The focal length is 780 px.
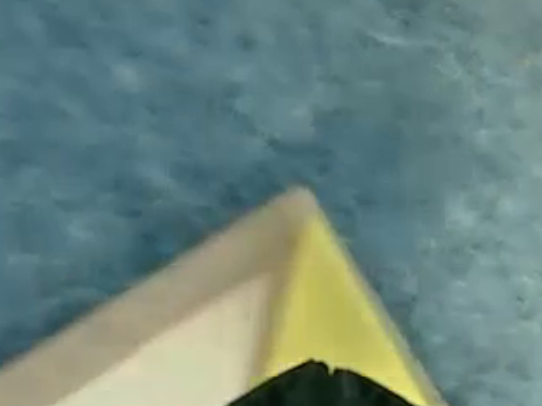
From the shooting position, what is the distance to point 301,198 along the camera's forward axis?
0.500 ft

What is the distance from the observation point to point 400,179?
15.3 centimetres

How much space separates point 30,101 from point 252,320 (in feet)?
0.188

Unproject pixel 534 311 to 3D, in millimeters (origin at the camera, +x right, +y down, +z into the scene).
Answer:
(53, 22, 151)

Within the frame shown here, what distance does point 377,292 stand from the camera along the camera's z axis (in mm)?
151

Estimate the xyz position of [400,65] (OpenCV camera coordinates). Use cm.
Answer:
(2.6, -2.8, 15.6)

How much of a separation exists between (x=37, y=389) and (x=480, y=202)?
9.0 centimetres

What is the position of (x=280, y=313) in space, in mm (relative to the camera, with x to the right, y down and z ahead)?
(2, 21, 147)

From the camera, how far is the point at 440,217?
0.153 meters

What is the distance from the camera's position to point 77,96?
0.504 ft

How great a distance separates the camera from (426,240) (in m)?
0.152

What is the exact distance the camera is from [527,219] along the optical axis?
6.03 inches

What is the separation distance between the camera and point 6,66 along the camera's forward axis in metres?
0.154

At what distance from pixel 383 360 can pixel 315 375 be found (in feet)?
0.098

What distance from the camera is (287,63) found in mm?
155
